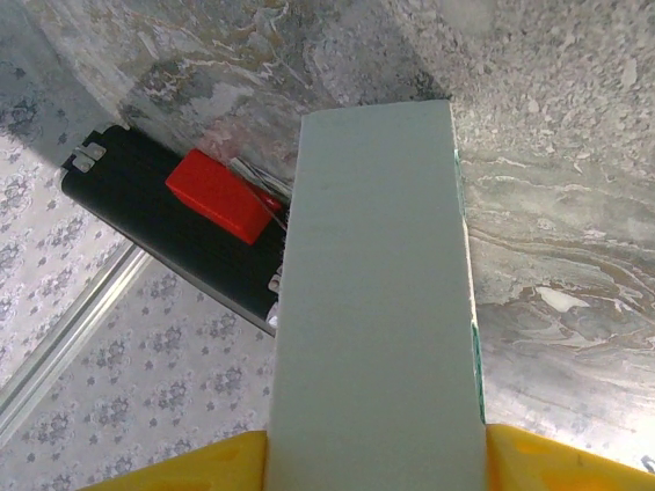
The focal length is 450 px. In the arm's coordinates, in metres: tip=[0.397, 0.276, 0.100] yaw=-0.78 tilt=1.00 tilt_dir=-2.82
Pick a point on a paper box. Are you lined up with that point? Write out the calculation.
Paper box: pixel (377, 324)
Spot straight below the gripper: (565, 152)
Offset right in the image ≈ -0.014 m
Offset up in the image ≈ 0.010 m, after correcting for the viewing angle (in raw pixels, the point is below the landing spot)
Image right, in the arm's axes = (cos(yaw), sin(yaw)) = (cos(-0.78), sin(-0.78)) = (0.711, -0.703)
Image up, in the arm's axes = (-sin(yaw), cos(yaw)) = (0.703, 0.711)
Move = offset right * image right + offset up * image up = -0.014 * (0.711, -0.703) + 0.010 * (0.703, 0.711) = (-0.003, 0.017) m
New position = tip + move = (0.397, 0.276) + (-0.003, 0.017) = (0.394, 0.293) m
Distance to move = sqrt((-0.003)^2 + 0.017^2) = 0.017 m
Lined up (within 0.02 m)? 0.017 < 0.02, so yes
